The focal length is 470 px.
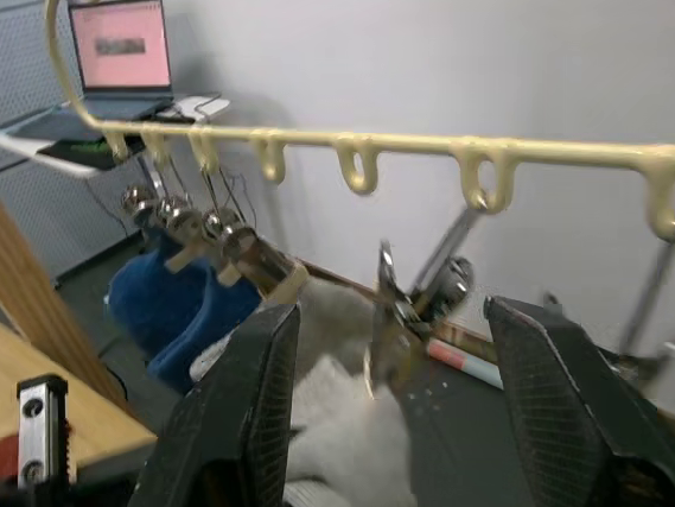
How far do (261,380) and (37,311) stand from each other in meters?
0.49

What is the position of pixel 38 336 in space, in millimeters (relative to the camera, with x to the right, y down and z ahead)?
(-306, 85, 473)

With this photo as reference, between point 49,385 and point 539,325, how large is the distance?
151 millimetres

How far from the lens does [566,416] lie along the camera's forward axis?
0.07 meters

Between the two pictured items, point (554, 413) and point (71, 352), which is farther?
point (71, 352)

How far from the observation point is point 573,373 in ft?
0.22

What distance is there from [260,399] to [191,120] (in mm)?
1051

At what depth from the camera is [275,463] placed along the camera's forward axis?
0.241ft

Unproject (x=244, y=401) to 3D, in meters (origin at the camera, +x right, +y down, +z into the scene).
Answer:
(-0.013, 0.021, 0.066)

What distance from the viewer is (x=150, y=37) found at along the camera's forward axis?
1115 mm

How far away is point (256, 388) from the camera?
0.07 m

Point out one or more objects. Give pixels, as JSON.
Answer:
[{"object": "metal clip", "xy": [419, 302]}]

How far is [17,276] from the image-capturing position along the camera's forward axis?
0.45 meters

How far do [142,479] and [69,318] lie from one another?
51.3cm

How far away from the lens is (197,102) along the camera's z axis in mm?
1115

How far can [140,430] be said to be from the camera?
0.36 metres
